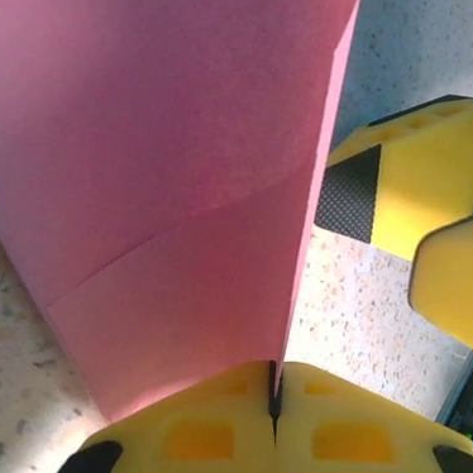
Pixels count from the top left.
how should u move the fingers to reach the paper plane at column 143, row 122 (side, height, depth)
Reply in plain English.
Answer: 24 millimetres left, 47 millimetres up and 16 millimetres forward to reach the paper plane at column 143, row 122.
